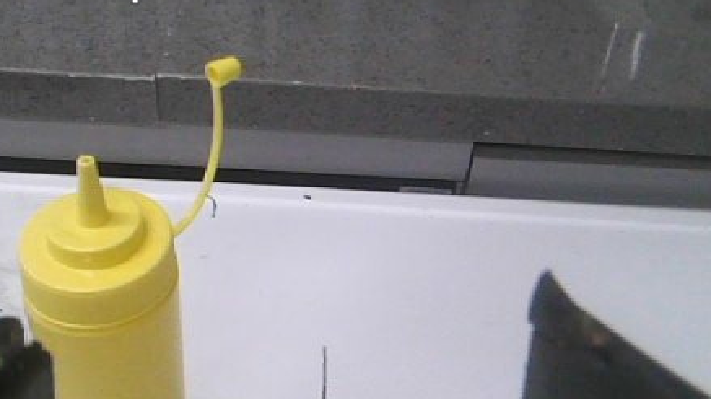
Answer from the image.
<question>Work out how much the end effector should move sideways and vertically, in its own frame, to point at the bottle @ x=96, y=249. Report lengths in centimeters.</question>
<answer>left 6.7 and down 6.8</answer>
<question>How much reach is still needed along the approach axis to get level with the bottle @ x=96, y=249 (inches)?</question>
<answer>6.5</answer>
